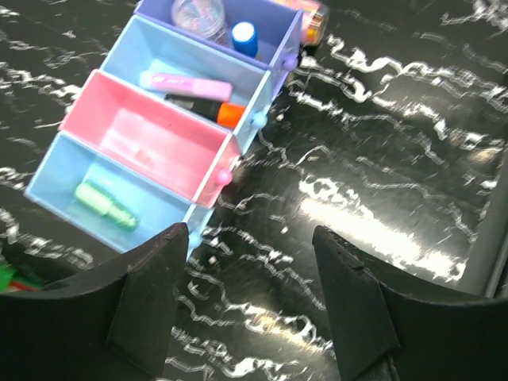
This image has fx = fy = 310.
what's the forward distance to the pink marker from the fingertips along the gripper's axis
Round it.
I'd say 26 cm.

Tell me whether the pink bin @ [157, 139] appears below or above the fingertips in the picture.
The pink bin @ [157, 139] appears above the fingertips in the picture.

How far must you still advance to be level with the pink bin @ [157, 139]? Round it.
21 cm in the pointing direction.

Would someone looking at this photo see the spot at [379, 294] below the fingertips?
Yes.

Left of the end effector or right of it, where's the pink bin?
Going by the photo, left.

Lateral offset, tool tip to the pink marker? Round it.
9 cm left, more or less.

